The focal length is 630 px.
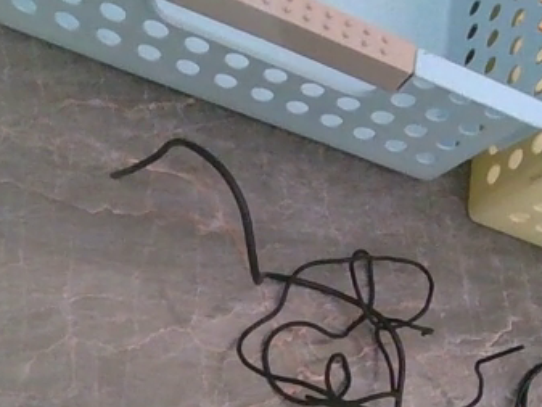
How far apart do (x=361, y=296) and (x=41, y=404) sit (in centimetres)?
12.6

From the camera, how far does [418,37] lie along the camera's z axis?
0.31 meters

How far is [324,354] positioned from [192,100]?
11.5 centimetres

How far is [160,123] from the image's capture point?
253 mm

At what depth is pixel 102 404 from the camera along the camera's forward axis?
21.0 centimetres

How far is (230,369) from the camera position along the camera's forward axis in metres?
0.23

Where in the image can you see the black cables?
[353, 341]

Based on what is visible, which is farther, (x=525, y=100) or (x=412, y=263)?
(x=412, y=263)

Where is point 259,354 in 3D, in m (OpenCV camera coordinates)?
(-0.004, 0.057, 0.234)

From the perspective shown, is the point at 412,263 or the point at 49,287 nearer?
the point at 49,287

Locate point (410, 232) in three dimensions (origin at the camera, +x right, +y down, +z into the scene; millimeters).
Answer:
(62, 13, 276)

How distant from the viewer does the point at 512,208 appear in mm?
264

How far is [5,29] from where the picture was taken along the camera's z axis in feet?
0.80

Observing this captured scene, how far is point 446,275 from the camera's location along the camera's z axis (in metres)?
0.27

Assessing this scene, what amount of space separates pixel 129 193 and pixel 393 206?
0.11m

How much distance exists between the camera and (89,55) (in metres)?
0.25

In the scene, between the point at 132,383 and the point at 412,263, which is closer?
the point at 132,383

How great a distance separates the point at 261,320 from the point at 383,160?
0.09m
